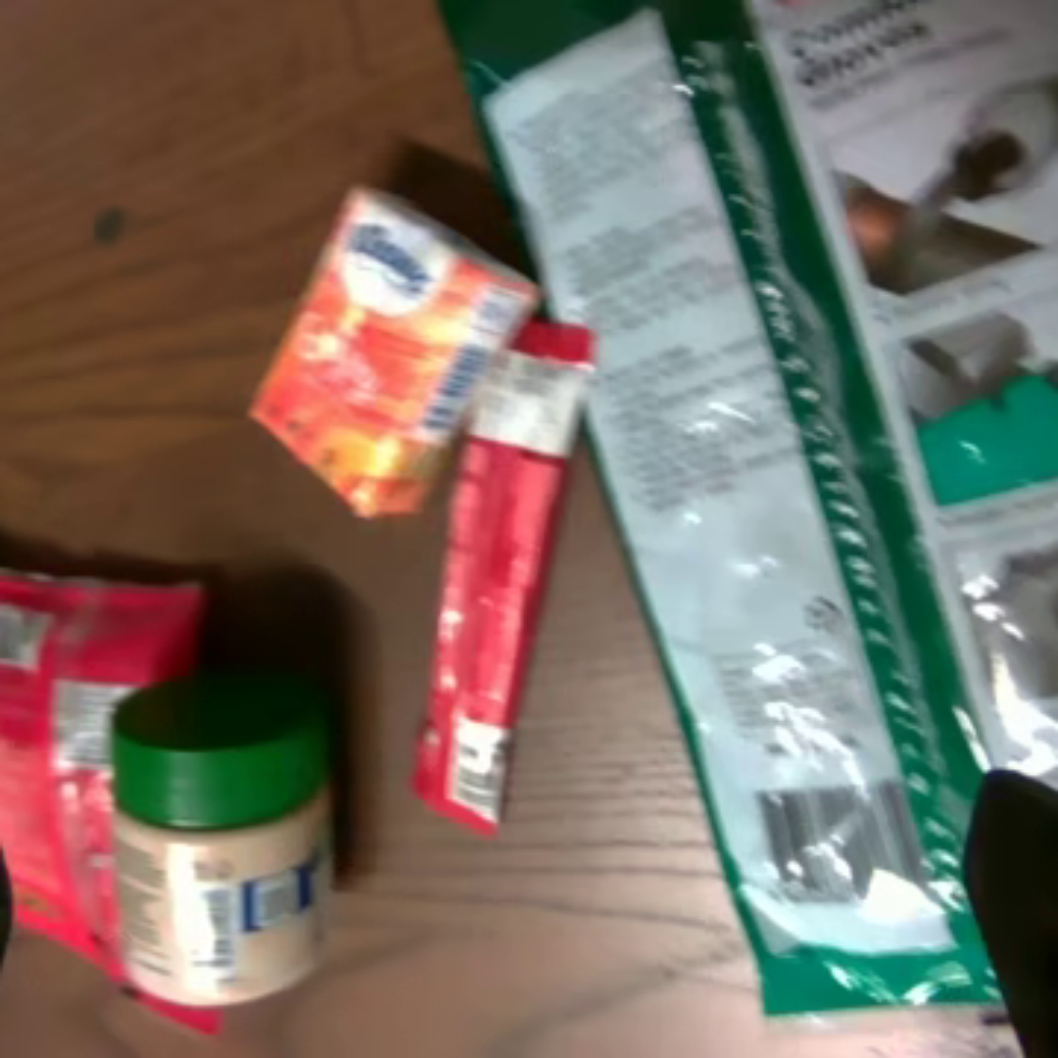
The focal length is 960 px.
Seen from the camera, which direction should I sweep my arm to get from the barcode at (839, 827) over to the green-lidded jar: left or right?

Left.

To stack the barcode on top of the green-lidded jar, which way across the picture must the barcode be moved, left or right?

Left.

